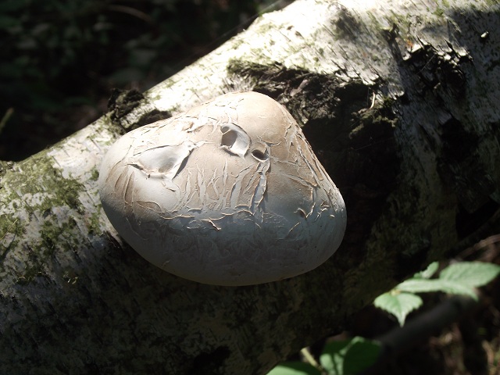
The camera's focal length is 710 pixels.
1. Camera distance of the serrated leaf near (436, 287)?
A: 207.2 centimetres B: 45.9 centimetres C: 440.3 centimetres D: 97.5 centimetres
B: 45.9 centimetres
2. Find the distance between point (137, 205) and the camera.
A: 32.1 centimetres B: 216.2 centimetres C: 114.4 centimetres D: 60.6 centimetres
A: 32.1 centimetres
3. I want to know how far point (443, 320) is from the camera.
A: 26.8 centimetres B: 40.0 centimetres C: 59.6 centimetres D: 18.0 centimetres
C: 59.6 centimetres
